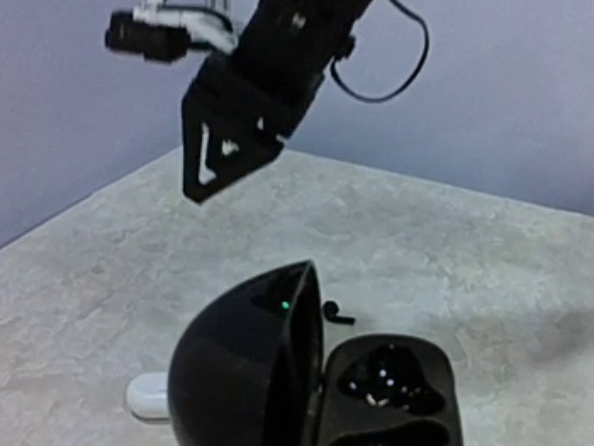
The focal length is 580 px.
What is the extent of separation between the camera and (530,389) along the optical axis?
0.437 m

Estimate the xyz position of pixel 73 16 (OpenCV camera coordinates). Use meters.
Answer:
(-0.291, -0.258, 0.671)

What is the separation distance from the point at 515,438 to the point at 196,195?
29.1 cm

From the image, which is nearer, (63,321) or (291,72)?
(291,72)

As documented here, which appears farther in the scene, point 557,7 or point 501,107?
point 501,107

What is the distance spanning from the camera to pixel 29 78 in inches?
25.14

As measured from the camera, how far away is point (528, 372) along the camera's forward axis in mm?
455

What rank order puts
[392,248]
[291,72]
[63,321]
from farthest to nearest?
[392,248] → [63,321] → [291,72]

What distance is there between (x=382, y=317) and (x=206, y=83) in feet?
0.981

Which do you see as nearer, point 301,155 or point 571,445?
point 571,445

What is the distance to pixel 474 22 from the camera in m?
0.725

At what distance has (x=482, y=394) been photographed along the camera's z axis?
0.437 metres

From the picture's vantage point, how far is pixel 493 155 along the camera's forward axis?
2.602ft

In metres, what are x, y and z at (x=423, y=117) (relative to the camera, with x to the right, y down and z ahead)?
(0.185, -0.155, 0.826)

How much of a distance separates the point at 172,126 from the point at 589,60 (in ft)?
2.063

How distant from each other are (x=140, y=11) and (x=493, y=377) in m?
0.388

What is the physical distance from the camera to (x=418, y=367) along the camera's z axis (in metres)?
0.086

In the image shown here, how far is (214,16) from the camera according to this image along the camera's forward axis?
348 mm

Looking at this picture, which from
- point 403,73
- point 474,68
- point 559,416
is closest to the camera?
point 559,416

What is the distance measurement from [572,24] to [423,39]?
21.2cm

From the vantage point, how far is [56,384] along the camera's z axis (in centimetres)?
45.2

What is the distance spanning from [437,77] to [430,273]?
0.334 metres

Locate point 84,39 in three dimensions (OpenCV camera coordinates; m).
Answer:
(-0.283, -0.234, 0.697)
